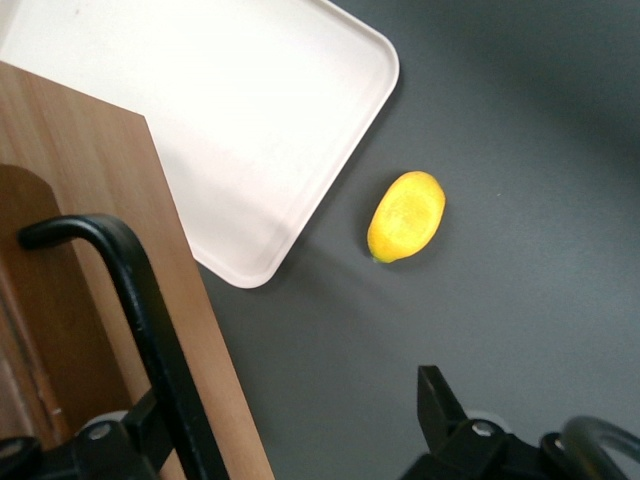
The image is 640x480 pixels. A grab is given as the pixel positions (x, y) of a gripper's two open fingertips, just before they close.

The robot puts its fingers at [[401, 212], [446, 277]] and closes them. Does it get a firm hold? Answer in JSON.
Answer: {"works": false, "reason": "finger_hits_object"}

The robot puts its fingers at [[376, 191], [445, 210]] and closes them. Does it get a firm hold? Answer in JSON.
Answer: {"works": true}

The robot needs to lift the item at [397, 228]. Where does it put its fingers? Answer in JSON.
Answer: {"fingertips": [[367, 201], [440, 236]]}

